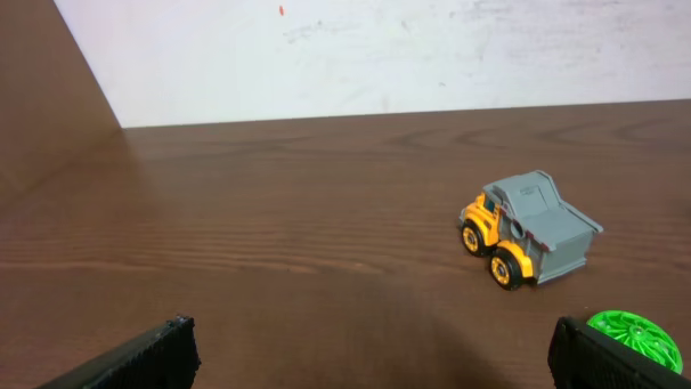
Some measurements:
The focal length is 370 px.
Operator: Would moving right or moving left take the gripper away from the truck at column 526, row 229?
Robot: left
Operator: For reaching the truck at column 526, row 229, does the green disc at column 627, row 326 go up or down in the picture?
Robot: up
Operator: To avoid the green disc at column 627, row 326, does the gripper go right or left?
Robot: left
